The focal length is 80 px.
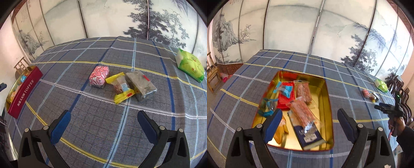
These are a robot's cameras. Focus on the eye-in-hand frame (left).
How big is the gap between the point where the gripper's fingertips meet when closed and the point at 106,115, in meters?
0.016

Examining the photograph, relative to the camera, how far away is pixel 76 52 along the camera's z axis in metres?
0.319

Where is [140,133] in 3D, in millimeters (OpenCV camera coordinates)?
(61, 76, 106)

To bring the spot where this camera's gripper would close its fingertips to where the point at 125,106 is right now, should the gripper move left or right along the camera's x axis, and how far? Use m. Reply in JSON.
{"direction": "right", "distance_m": 0.038}

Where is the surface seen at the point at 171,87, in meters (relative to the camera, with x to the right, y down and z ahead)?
(0.167, 0.000, 0.145)

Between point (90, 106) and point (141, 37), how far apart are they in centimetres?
57.4

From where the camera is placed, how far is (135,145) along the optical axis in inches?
3.71

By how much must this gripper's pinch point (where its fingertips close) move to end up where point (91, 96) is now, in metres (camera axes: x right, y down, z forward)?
(-0.026, -0.018, 0.036)

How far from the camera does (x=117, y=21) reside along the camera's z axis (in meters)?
0.409

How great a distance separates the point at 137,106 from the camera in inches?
5.40

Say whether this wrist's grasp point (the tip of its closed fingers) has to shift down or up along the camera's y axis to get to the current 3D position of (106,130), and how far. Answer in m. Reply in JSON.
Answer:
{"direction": "down", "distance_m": 0.035}

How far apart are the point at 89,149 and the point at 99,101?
0.093 metres

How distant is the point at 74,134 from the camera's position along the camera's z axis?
0.119m

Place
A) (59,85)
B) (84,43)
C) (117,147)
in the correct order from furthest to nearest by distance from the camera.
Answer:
1. (84,43)
2. (59,85)
3. (117,147)

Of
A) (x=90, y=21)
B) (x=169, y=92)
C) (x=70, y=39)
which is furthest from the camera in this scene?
(x=70, y=39)

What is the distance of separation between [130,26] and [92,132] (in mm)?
613

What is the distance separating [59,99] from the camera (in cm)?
17.2

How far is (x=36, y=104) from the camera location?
17.3 cm

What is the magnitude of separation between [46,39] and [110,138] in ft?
4.070

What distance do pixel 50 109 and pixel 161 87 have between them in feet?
0.891

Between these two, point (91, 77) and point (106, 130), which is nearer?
point (106, 130)

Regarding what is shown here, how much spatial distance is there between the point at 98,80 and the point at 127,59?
0.433 feet

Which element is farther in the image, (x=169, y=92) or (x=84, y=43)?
(x=84, y=43)

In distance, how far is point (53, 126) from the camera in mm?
63

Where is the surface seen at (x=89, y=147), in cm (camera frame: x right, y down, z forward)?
(-2.4, 10.0, 10.2)

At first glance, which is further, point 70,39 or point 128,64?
point 70,39

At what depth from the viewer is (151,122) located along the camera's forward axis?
0.226 ft
